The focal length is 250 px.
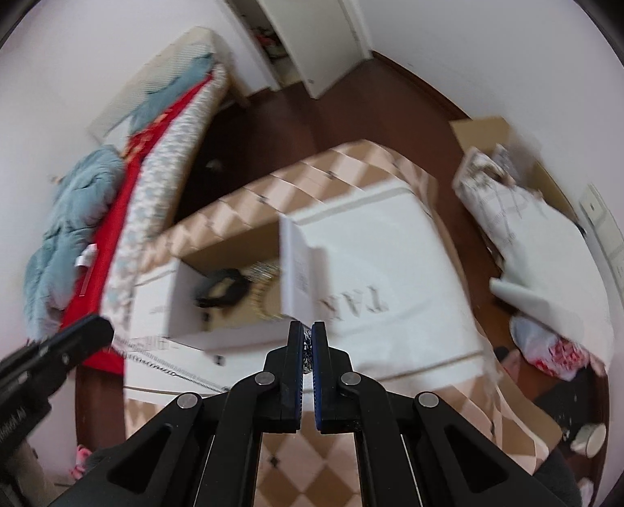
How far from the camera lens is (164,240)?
1.638 feet

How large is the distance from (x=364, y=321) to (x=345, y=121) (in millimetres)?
1287

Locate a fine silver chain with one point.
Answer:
(168, 372)

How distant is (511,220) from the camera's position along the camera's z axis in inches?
18.36

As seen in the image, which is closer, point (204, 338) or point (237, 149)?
point (204, 338)

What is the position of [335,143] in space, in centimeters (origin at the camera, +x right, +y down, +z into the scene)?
(12.1, -55.6, 117.6)

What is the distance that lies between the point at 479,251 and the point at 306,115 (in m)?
1.311

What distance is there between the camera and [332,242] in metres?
0.327

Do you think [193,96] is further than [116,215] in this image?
Yes

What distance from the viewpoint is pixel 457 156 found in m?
0.885

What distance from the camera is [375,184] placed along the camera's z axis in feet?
1.144

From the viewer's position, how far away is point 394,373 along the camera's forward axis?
0.221 m

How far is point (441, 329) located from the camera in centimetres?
22.4

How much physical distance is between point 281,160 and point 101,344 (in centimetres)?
128.5

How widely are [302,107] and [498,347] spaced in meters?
1.723

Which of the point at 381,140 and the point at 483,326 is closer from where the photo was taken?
the point at 483,326

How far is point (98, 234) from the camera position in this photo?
0.645 meters

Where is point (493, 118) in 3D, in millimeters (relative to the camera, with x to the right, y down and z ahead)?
(609, -460, 582)
